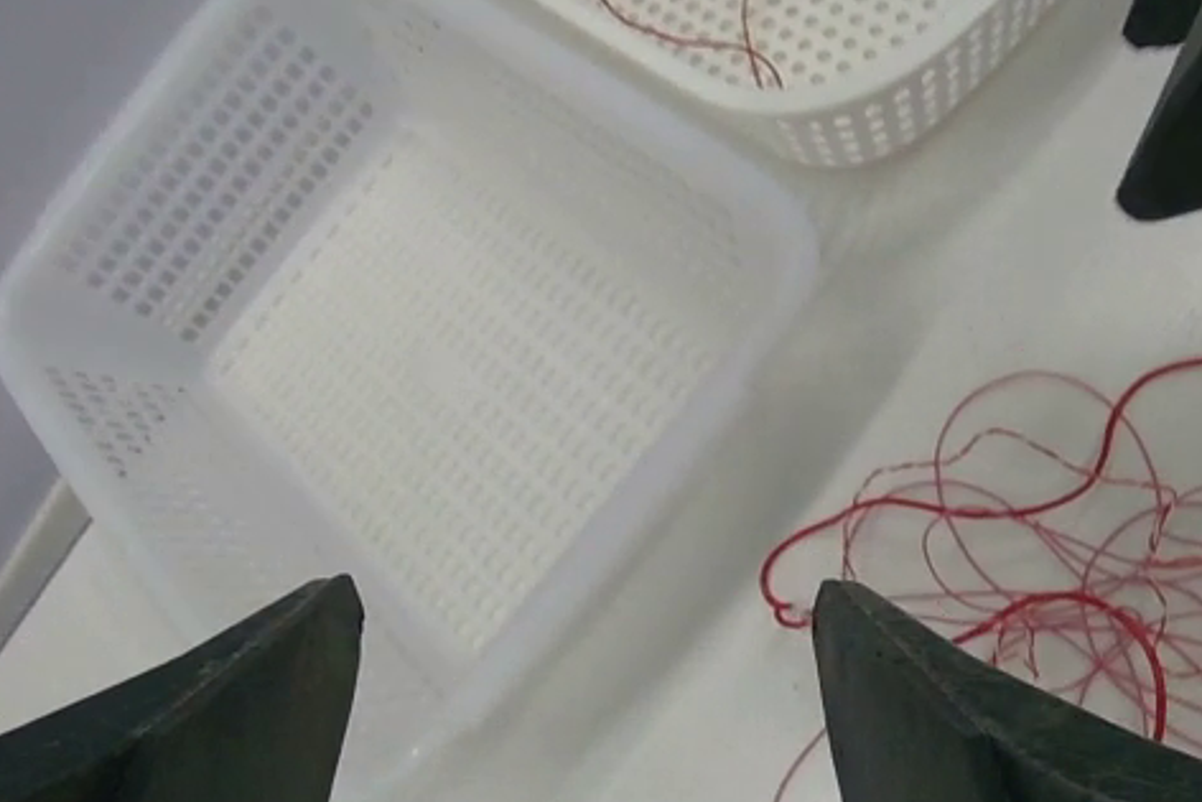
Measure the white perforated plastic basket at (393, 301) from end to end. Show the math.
Physical size ≈ 26.0 cm
Edges: (160, 600), (585, 62)
Apparent size = √((585 - 160)² + (600 - 62)²) = 686 px
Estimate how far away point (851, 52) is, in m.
0.443
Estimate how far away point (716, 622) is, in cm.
40.2
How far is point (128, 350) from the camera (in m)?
0.514
